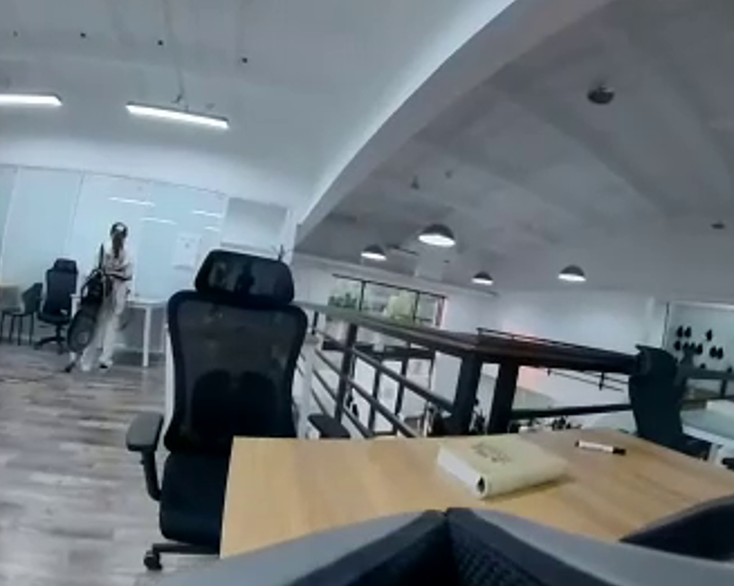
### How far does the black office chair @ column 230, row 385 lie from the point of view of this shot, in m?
1.24 meters

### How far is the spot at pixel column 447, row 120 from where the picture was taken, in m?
4.05 meters

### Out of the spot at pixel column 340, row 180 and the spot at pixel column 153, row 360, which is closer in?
The spot at pixel column 340, row 180

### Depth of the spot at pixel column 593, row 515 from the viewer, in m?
0.40 meters

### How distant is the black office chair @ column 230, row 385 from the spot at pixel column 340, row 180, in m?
2.46 meters

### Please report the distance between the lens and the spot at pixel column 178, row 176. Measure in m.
4.74 meters

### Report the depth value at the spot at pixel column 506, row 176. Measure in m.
4.93 meters

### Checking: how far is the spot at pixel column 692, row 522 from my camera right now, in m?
0.12 meters

